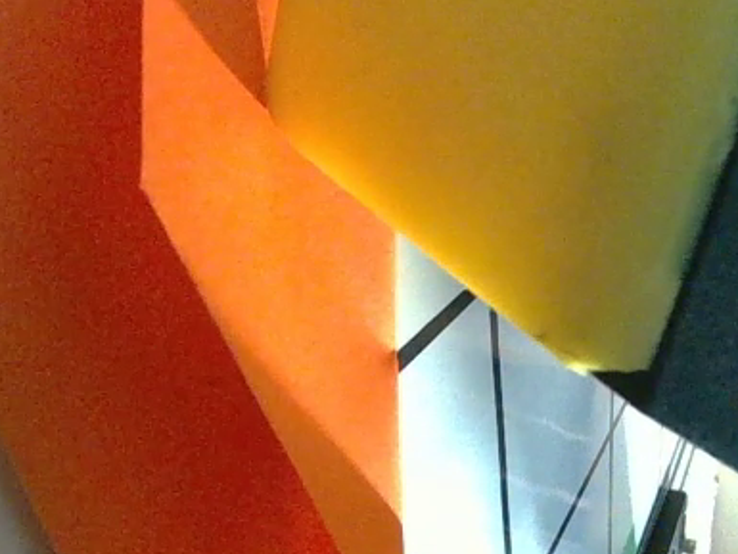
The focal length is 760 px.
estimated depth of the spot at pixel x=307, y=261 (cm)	9.2
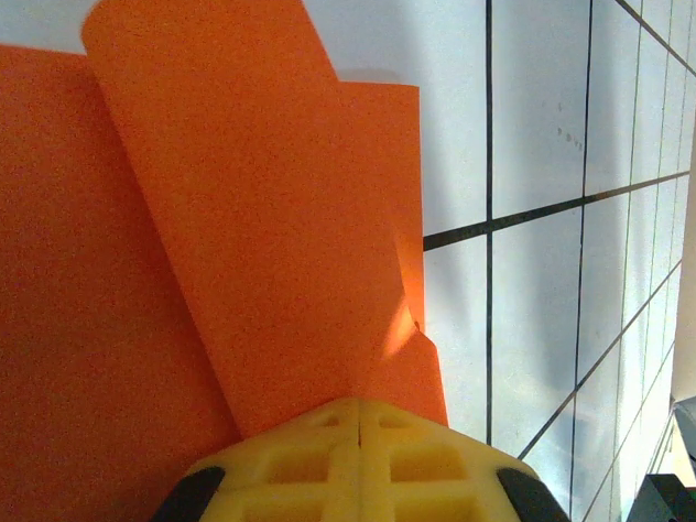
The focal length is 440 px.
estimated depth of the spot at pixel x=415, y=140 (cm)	10.3
